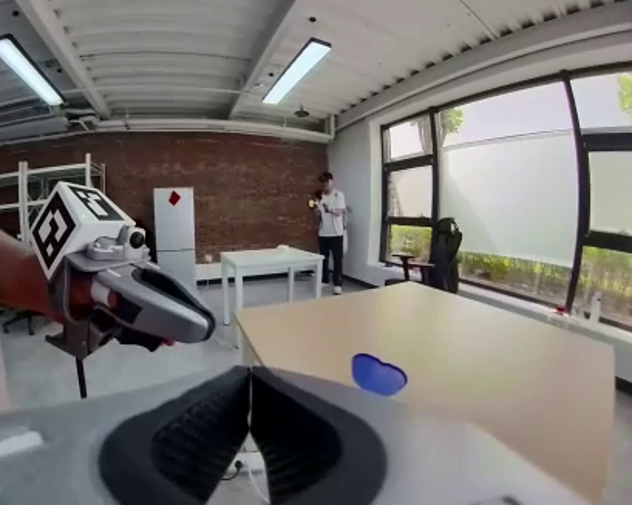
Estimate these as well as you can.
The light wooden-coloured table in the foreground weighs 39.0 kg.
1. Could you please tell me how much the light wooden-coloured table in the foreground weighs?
39.0 kg
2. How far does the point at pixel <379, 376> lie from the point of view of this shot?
Approximately 0.45 m
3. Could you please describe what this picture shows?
It shows a bright room with a brick wall and large windows, where a gripper is in front of a light wooden-coloured table with a blue object on it, another gripper with a marker cube is at the left, and a person stands in the background.
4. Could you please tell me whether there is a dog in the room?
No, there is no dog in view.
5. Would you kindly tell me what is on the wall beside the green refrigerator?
The refrigerator is actually white rather than green, and the wall by it is bare brick.
